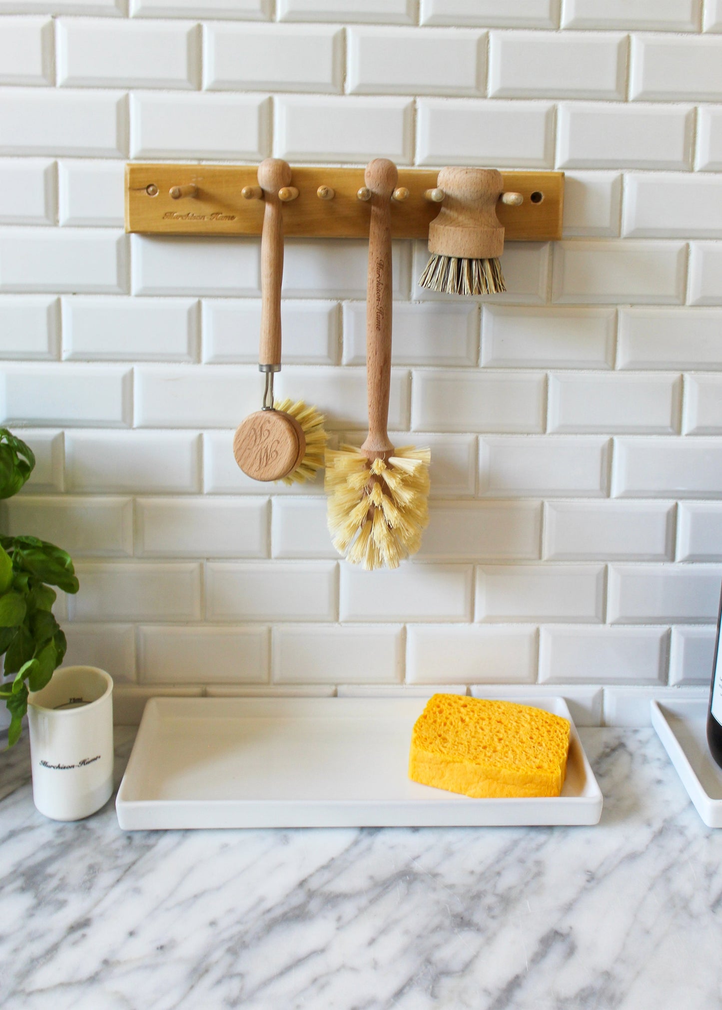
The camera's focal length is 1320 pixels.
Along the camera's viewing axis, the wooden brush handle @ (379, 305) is 94cm out.
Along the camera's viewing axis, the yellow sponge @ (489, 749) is 96cm out.
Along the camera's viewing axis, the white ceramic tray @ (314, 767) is 99cm out.
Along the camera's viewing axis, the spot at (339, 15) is 95cm out.
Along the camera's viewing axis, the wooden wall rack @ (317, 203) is 95cm out.
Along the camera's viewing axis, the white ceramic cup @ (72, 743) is 92cm out.
